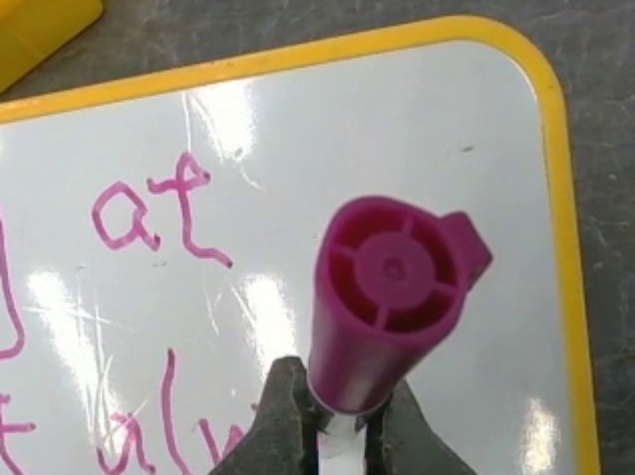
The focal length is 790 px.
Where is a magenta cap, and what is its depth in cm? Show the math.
Pixel: (397, 269)
Edge pixels: (316, 267), (445, 337)
Apparent size = √((445 - 316)² + (337 - 267)²) = 147 px
Real size ≈ 1.3 cm
Distance = focal length × real size / apparent size = 790 × 1.3 / 147 = 7.0 cm
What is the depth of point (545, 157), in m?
0.187
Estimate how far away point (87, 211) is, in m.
0.226
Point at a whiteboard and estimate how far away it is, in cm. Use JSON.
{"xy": [11, 313], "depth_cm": 24.1}
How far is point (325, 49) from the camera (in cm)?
19.6
